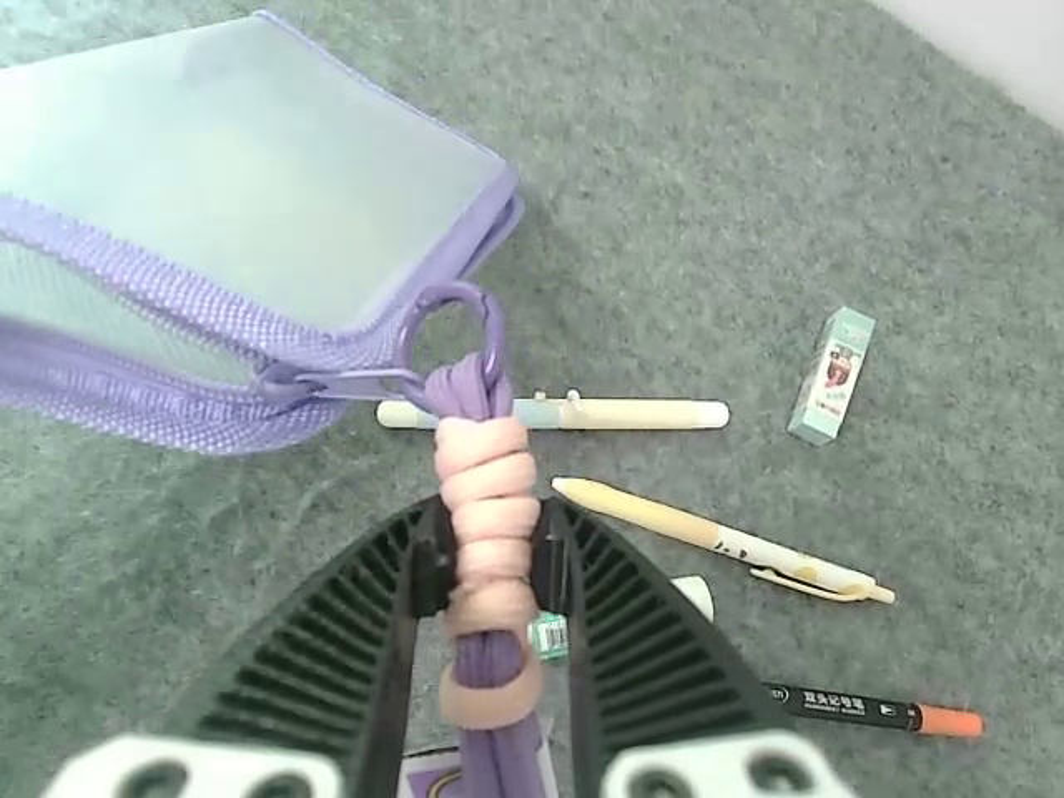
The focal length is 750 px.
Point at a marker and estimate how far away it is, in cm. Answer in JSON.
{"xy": [921, 719], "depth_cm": 28.3}
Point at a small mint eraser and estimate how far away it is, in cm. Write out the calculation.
Position in the image: (818, 414)
Opposite edges: (809, 441), (856, 311)
Apparent size = √((856 − 809)² + (441 − 311)²) = 138 px
Real size ≈ 6.3 cm
Distance = focal length × real size ÷ apparent size = 750 × 6.3 ÷ 138 = 34.2 cm
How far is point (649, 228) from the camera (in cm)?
34.3
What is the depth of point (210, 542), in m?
0.284
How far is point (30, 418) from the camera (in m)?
0.291
